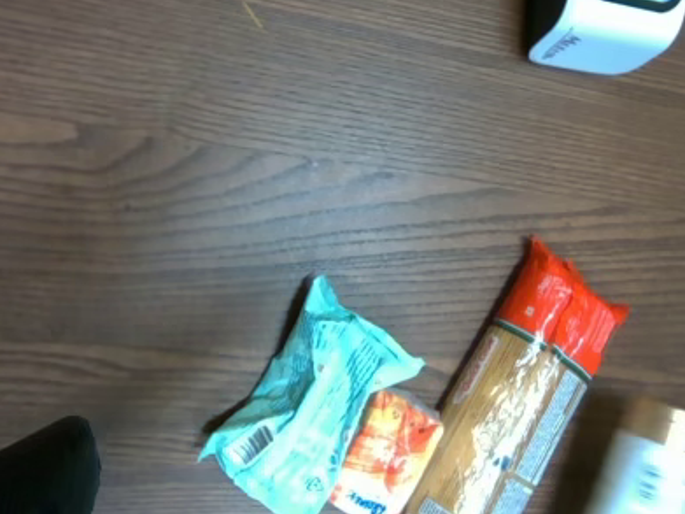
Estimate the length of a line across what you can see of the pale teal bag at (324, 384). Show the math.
True size ≈ 12.0 cm
Endpoints: (247, 493), (368, 323)
Size in pixels = sqrt((368 - 247)^2 + (493 - 323)^2) = 209 px
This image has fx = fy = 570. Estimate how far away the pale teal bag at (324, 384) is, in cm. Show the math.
Distance from the camera = focal length * true size / size in pixels = 570 * 12.0 / 209 = 32.7 cm
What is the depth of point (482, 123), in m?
0.394
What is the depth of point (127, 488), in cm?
32.6
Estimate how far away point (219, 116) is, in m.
0.340
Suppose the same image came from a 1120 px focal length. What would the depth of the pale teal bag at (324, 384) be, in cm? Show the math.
Distance from the camera = focal length * true size / size in pixels = 1120 * 12.0 / 209 = 64.3 cm
